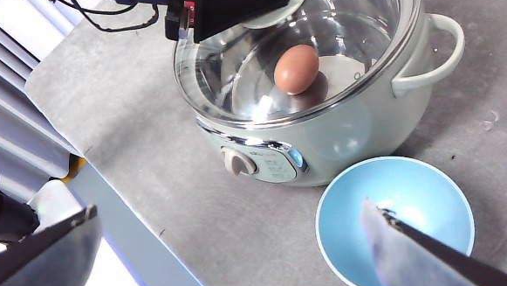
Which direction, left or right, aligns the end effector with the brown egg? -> right
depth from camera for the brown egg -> roughly 40.4 cm
